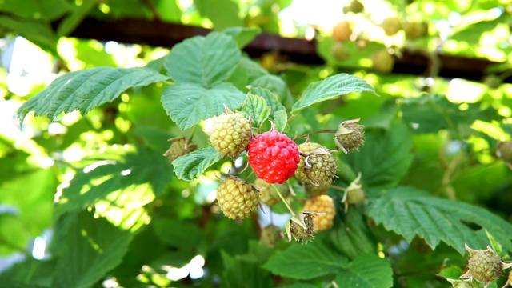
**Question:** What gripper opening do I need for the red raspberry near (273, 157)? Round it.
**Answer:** 2cm

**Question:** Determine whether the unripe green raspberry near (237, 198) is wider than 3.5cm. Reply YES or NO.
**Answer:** NO

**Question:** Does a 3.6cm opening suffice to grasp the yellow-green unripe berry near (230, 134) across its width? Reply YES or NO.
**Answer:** YES

